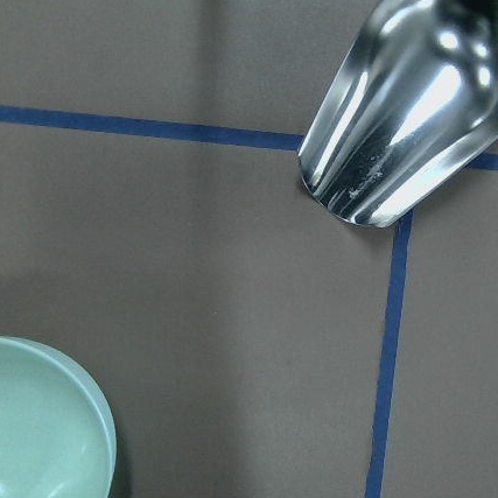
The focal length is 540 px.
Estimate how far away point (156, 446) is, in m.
0.351
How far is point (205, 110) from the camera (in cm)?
33.1
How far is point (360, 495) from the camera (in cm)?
35.2
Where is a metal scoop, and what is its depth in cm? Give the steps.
Pixel: (434, 79)
Endpoints: (344, 60), (493, 140)
Apparent size = √((493 - 344)² + (140 - 60)²) = 169 px
True size ≈ 9.5 cm
Depth = focal length · true size / apparent size = 540 · 9.5 / 169 = 30.4 cm
